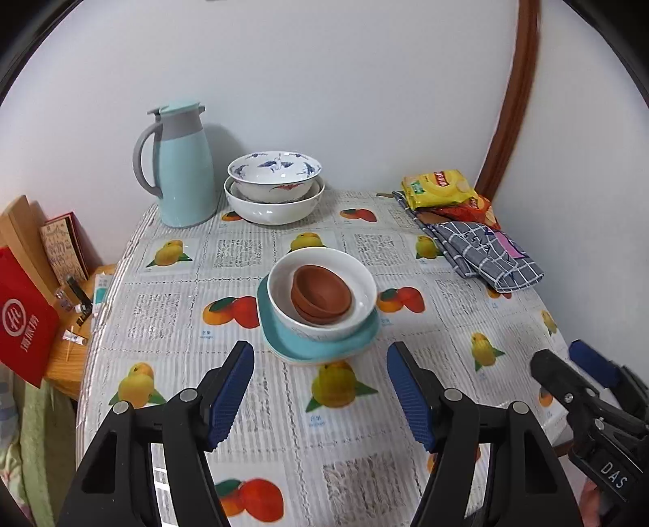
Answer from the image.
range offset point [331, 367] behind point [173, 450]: 0.241 metres.
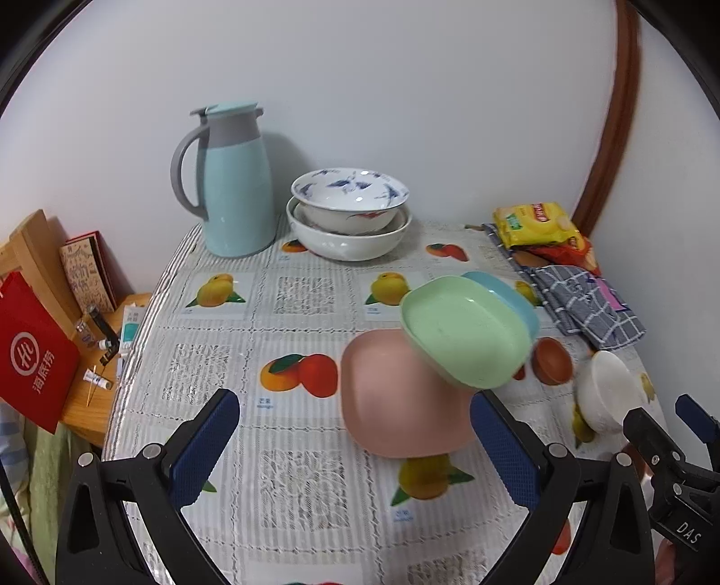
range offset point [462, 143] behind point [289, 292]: 0.084 metres.
